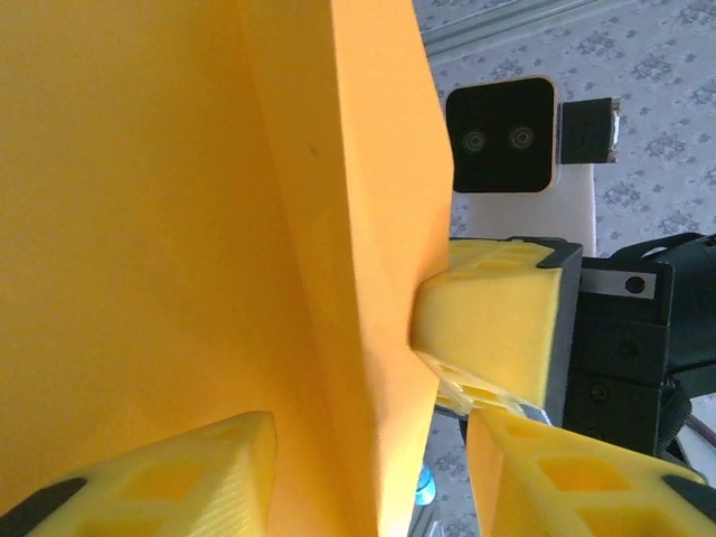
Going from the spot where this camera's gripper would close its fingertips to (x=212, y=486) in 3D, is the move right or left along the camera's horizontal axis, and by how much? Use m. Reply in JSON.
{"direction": "left", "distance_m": 0.023}

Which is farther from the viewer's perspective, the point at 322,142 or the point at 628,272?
the point at 628,272

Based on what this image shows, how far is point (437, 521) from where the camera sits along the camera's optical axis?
734 mm

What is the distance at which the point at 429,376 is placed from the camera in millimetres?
109

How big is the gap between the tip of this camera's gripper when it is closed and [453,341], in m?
0.027

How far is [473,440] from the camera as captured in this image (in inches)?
3.45

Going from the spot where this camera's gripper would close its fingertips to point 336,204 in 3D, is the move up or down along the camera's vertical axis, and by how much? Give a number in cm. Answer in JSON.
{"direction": "up", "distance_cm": 4.6}

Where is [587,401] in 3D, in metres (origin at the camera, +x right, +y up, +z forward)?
(0.075, -0.044, 0.145)

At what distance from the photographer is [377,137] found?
7.8 cm

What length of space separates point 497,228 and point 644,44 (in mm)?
631

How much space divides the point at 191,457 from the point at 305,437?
0.037 meters

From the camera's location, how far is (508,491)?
68 millimetres

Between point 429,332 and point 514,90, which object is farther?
point 514,90

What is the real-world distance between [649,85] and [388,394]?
71.7cm

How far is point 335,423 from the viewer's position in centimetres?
10.2

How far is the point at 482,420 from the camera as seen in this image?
0.082 m

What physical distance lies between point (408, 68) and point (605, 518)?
3.06 inches

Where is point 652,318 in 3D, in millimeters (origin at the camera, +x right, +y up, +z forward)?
(99, -17, 148)

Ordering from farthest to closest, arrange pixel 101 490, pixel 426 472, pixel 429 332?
pixel 426 472
pixel 429 332
pixel 101 490

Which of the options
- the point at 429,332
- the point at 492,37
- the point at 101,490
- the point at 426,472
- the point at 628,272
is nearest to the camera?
the point at 101,490

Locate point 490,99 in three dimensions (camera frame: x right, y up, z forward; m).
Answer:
(0.048, 0.065, 0.166)

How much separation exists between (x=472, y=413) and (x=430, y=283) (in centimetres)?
2.9

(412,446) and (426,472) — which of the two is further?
(426,472)

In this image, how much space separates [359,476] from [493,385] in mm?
38

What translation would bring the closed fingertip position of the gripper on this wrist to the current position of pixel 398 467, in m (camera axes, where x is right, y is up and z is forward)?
(0.007, -0.014, 0.016)

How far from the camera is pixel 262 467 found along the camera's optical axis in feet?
0.270

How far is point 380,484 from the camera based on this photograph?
103mm
